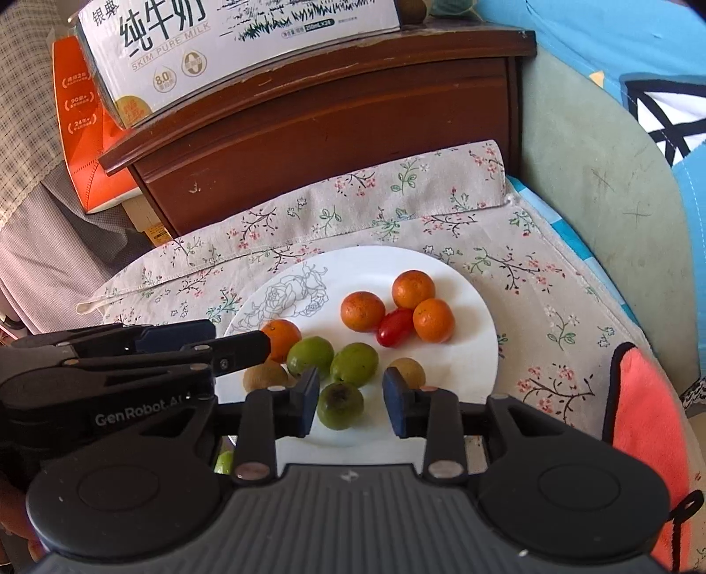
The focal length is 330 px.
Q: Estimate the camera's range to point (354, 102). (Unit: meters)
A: ~0.283 m
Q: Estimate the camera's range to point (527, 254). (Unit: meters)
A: ~0.263 m
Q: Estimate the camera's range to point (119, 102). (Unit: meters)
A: ~0.275 m
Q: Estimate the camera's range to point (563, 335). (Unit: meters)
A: ~0.204 m
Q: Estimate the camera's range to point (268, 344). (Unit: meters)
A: ~0.170 m
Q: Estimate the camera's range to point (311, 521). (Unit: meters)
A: ~0.044 m
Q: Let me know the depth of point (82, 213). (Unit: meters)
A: ~0.409 m
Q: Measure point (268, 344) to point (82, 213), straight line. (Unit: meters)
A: ~0.503 m
